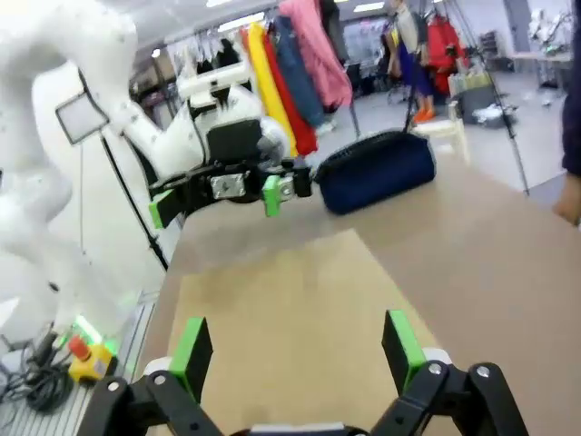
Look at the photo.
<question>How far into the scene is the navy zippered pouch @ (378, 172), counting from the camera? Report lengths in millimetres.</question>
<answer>521 millimetres</answer>
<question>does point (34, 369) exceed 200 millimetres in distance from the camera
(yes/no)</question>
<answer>yes</answer>
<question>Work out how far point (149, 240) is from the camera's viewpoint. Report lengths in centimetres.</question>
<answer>93.6 centimetres</answer>
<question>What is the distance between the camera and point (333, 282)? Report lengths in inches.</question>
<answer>10.5 inches</answer>
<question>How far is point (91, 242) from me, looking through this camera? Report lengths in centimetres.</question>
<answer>80.1 centimetres</answer>
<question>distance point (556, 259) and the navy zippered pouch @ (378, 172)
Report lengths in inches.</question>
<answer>12.3 inches</answer>
